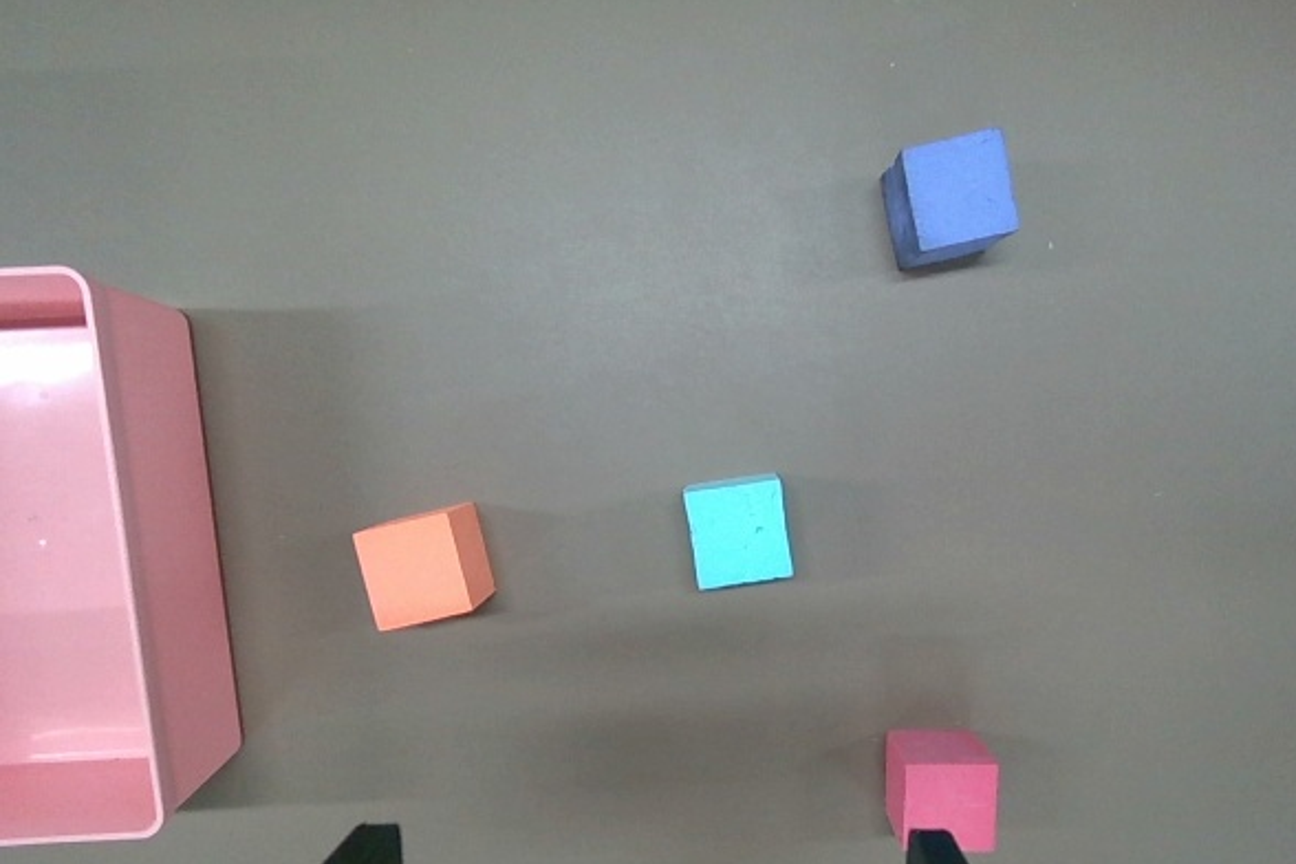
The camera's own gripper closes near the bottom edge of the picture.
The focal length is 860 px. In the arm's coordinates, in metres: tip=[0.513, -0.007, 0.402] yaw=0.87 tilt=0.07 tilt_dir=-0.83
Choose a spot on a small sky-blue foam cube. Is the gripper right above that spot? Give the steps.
Small sky-blue foam cube: at (737, 521)
Where the gripper would land: (700, 541)
Gap right in the image ≈ 0.022 m
Gap up in the image ≈ 0.012 m
Image right, in the arm's axes = (cos(yaw), sin(yaw)) = (cos(0.87), sin(0.87)) = (0.645, 0.764)
Image up, in the arm's axes = (-sin(yaw), cos(yaw)) = (-0.764, 0.645)
Move = gap right × image right + gap up × image up = 0.022 × (0.645, 0.764) + 0.012 × (-0.764, 0.645) = (0.005, 0.025) m
Target = tip + move = (0.513, -0.007) + (0.005, 0.025) = (0.518, 0.018) m
Distance to move = √(0.005² + 0.025²) = 0.025 m
Lined up (within 0.02 m)? 0.025 ≥ 0.02, so no
